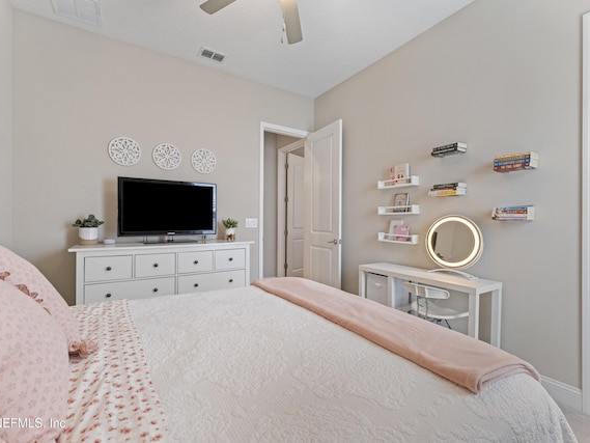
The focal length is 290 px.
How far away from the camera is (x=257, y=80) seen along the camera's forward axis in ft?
11.4

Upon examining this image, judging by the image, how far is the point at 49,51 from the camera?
244 cm

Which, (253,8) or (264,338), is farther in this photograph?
(253,8)

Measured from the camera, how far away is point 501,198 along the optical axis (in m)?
2.16

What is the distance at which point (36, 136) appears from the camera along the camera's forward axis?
240 centimetres

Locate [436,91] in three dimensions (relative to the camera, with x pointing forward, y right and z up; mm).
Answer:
(2584, 1217, 1124)

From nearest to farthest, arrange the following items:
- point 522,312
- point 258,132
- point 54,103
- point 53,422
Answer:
1. point 53,422
2. point 522,312
3. point 54,103
4. point 258,132

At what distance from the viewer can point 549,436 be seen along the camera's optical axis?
83 centimetres

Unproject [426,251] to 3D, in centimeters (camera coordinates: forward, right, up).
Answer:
(261, 115, -26)

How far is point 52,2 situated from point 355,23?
2.45 meters

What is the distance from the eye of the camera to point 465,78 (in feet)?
7.82

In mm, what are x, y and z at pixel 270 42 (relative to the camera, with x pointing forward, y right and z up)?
(2752, -240, 1693)

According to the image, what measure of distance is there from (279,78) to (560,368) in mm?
3538

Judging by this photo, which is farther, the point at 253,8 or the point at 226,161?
the point at 226,161

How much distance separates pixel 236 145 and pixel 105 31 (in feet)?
5.13

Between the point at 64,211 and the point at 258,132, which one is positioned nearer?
the point at 64,211

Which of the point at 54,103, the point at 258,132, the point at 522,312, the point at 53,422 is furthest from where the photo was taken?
the point at 258,132

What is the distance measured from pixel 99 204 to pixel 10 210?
61 centimetres

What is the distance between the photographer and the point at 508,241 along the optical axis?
6.97ft

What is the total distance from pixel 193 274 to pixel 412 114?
99.2 inches

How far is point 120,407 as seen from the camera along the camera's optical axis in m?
0.70

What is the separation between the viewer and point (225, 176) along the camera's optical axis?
3323 mm

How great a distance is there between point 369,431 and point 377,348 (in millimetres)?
425
